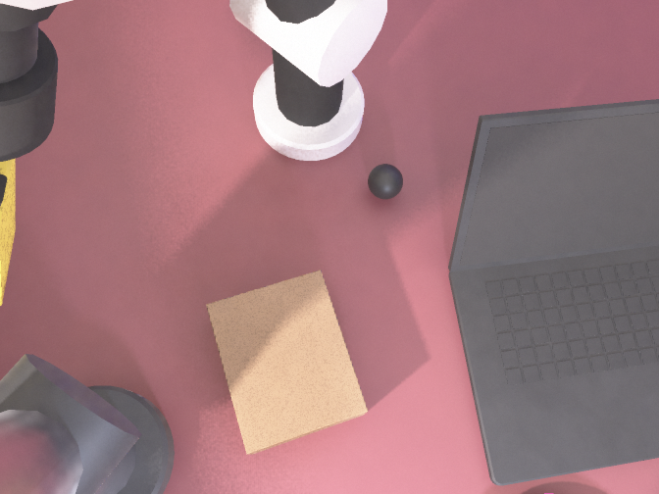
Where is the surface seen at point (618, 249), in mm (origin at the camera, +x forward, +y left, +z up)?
(675, -326, -3)

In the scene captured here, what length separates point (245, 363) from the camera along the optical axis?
576 mm

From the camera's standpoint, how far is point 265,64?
0.75 m

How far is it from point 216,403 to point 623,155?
46.2cm

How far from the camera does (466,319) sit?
2.119 feet

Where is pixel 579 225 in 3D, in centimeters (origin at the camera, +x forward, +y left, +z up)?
(63.2, -26.3, 2.2)

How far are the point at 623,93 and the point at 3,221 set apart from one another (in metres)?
0.71

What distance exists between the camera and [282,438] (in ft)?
1.82

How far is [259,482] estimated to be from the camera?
59.9cm

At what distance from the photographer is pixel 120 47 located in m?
0.75

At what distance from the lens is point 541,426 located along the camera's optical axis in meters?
0.61

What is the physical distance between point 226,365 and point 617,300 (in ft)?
1.39

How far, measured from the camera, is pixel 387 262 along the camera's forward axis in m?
0.68

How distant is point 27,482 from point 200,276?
39.4 cm

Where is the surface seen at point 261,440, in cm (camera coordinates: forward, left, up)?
(55.4, 6.1, -17.3)

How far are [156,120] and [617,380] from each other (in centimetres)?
58.6

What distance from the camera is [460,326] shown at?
2.123 ft
